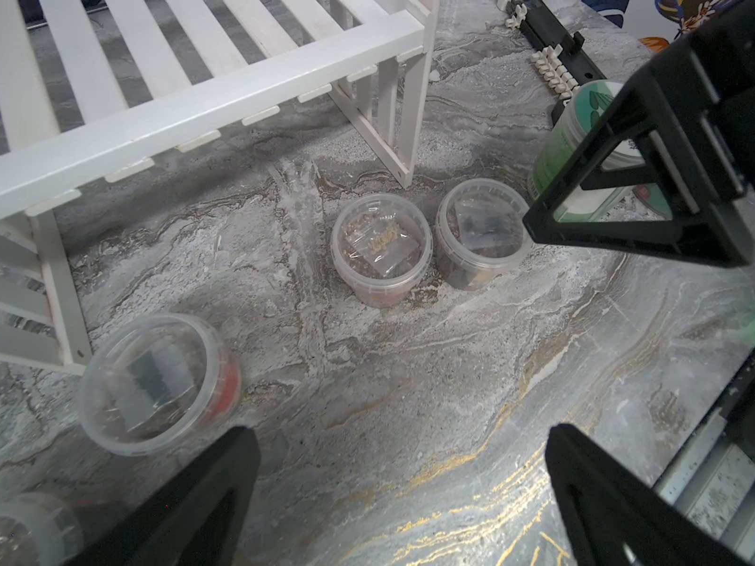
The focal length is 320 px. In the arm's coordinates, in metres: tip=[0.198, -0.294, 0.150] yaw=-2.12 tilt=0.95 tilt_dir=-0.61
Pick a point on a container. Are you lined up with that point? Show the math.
Container: pixel (159, 390)
Going straight down, the gripper lands at: (386, 441)
Gap right in the image ~ -0.125 m
Gap up in the image ~ 0.024 m
Image right, in the arm's axes = (cos(yaw), sin(yaw)) = (cos(-2.12), sin(-2.12)) = (-0.522, -0.853)
Image up, in the arm's axes = (-sin(yaw), cos(yaw)) = (0.853, -0.522)
Move = gap right * image right + gap up * image up = -0.125 * (-0.522, -0.853) + 0.024 * (0.853, -0.522) = (0.086, 0.094) m
Target = tip + move = (0.198, -0.294) + (0.086, 0.094) = (0.284, -0.200) m
Distance to move = sqrt(0.086**2 + 0.094**2) = 0.127 m
Lined up (within 0.02 m)? 0.127 >= 0.02, so no
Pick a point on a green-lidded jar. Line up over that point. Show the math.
Green-lidded jar: pixel (577, 124)
Going straight down, the gripper lands at: (386, 441)
Gap right in the image ~ 0.142 m
Gap up in the image ~ 0.204 m
Image right, in the arm's axes = (cos(yaw), sin(yaw)) = (cos(-2.12), sin(-2.12)) = (-0.522, -0.853)
Image up, in the arm's axes = (-sin(yaw), cos(yaw)) = (0.853, -0.522)
Move = gap right * image right + gap up * image up = 0.142 * (-0.522, -0.853) + 0.204 * (0.853, -0.522) = (0.100, -0.228) m
Target = tip + move = (0.198, -0.294) + (0.100, -0.228) = (0.298, -0.522) m
Distance to move = sqrt(0.100**2 + (-0.228)**2) = 0.249 m
Already lined up (within 0.02 m)? 0.249 >= 0.02, so no
